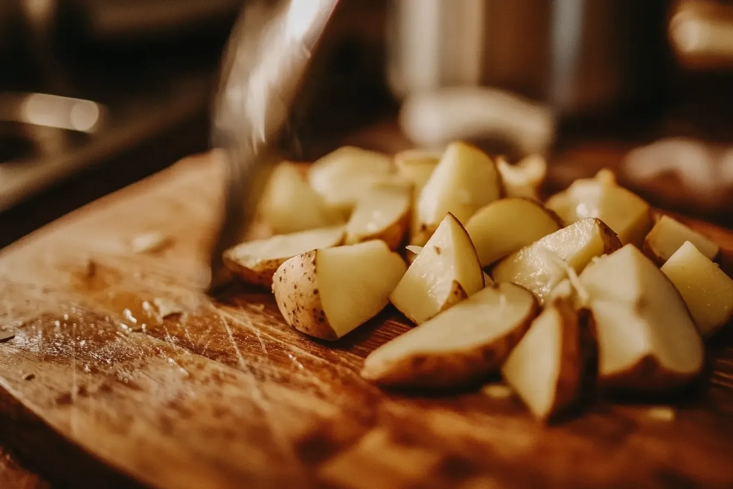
Checking: how far is the spot at pixel (340, 373) from my camera right now? Answer: 0.270 meters
What's the distance from my viewpoint to the potato wedge at (455, 343)? Answer: 0.251 meters
What is the direct line distance between the potato wedge at (455, 343) and the spot at pixel (679, 357)? Answer: 0.060 meters
Depth estimate for the spot at pixel (109, 307), please. Answer: 0.315 meters
Depth reading at the spot at pixel (679, 357)? Answer: 0.247 meters
Give me the range from the camera to the spot at pixel (84, 366). Answer: 0.277 meters
Using depth, how far is the spot at pixel (84, 366) from the spot at pixel (109, 307)? Answer: 0.041 meters
